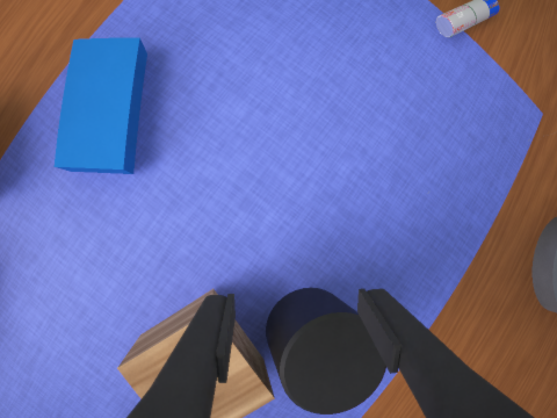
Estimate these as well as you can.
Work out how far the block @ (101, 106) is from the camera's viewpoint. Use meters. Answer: 0.153
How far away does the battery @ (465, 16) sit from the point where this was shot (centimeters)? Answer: 18.6
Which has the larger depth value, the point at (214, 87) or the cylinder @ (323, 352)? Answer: point at (214, 87)
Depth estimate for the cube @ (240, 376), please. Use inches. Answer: 5.3
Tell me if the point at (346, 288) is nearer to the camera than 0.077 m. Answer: no
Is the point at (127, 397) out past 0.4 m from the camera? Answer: no
